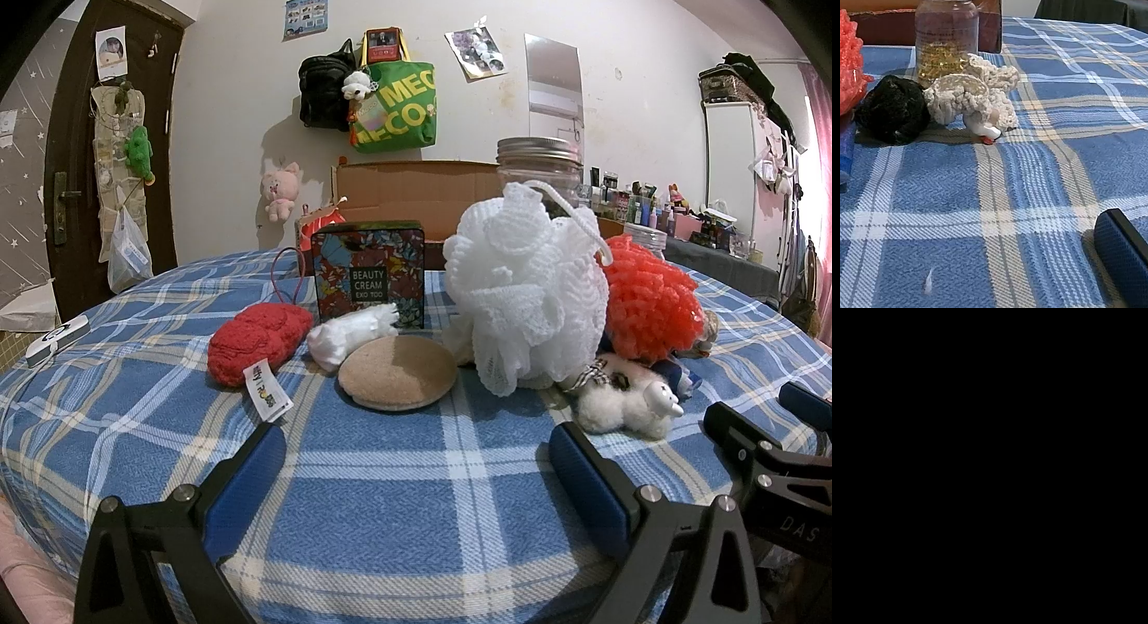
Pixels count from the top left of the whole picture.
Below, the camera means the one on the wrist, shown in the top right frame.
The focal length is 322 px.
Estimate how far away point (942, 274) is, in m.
0.091
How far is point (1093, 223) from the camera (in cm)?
11.1
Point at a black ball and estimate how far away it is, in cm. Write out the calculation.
Pixel: (893, 111)
Opposite edges: (872, 137), (920, 85)
Size in pixels = sqrt((920 - 872)^2 + (137 - 85)^2) = 71 px
Physical size ≈ 3.7 cm
Distance = focal length * physical size / size in pixels = 322 * 3.7 / 71 = 16.8 cm
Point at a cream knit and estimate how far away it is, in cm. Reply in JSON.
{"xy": [971, 95], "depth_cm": 15.3}
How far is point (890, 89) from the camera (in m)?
0.156
